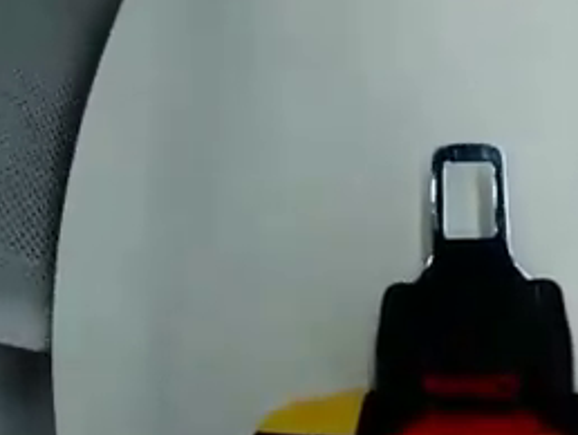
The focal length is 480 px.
Query: Work out which of the spot at pixel 263,315 and the spot at pixel 424,373 is closer to the camera.
Result: The spot at pixel 424,373, I think.
Query: How far from the camera would you say the spot at pixel 84,375 is? In inches, please.
Result: Around 6.9 inches.
Query: Is the spot at pixel 451,418 or the spot at pixel 426,140 the nearer one?
Result: The spot at pixel 451,418 is nearer the lens.
Query: Is the separation between the spot at pixel 402,151 and the camera under 3.7 inches? (Y/N)
Result: N.
Query: Determine whether the spot at pixel 72,395 is located at a distance greater than 15 inches from the camera. (Y/N)
Result: N.
